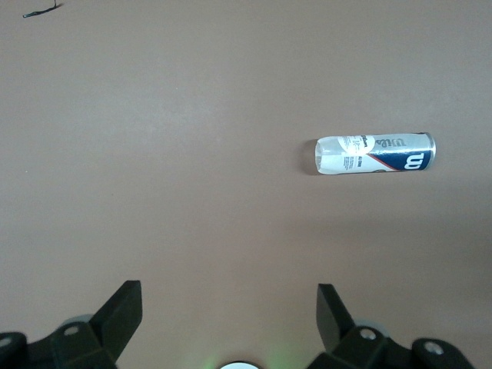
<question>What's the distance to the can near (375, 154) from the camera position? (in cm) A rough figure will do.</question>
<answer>56</answer>
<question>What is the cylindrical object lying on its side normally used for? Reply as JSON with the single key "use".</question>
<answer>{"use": "holding a drink"}</answer>
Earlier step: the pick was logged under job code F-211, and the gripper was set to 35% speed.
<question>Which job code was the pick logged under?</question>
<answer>F-211</answer>
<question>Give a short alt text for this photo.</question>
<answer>Can lying on a beige surface near gripper fingers</answer>
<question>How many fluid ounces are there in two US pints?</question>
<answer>32 fluid ounces</answer>
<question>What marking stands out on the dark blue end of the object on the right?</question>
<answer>There is a bold white shape that looks like a letter m.</answer>
